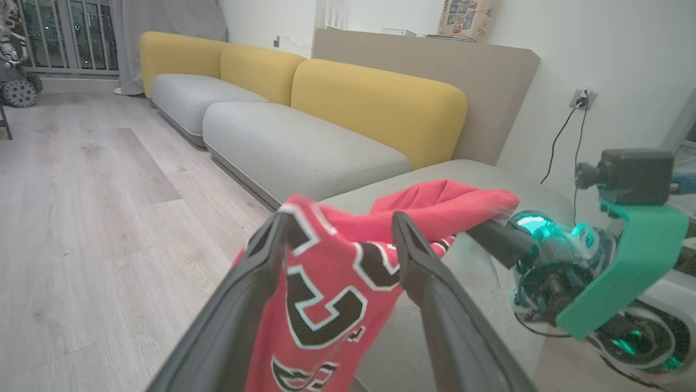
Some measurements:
1. How far from the camera would you say the spot at (337, 14) is (metres)?
Roughly 2.078 m from the viewpoint.
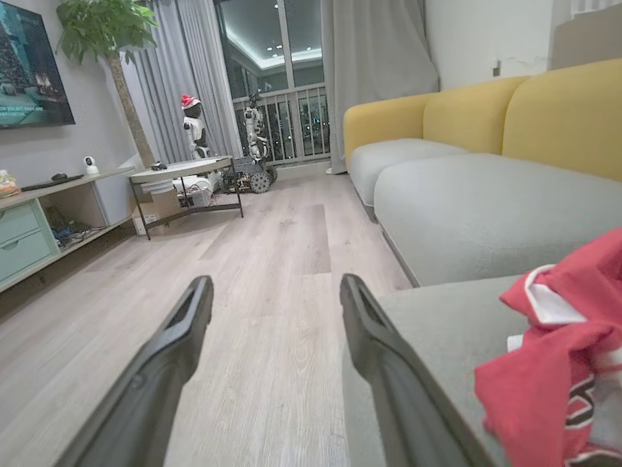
2. How far from the camera would you say the spot at (464, 137) is (metres)?
Roughly 1.969 m from the viewpoint.
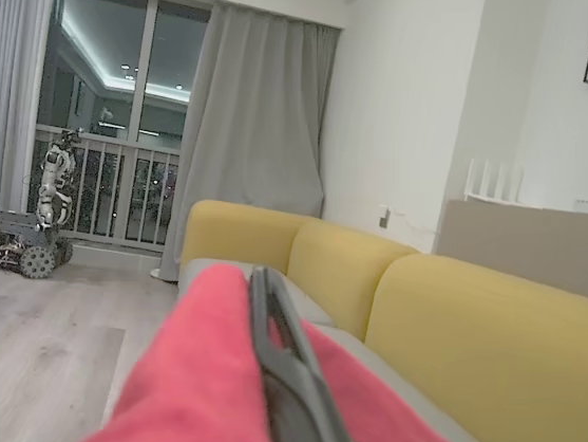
3. How far from the camera would you say the spot at (387, 80) is (metres)?
Roughly 2.938 m from the viewpoint.
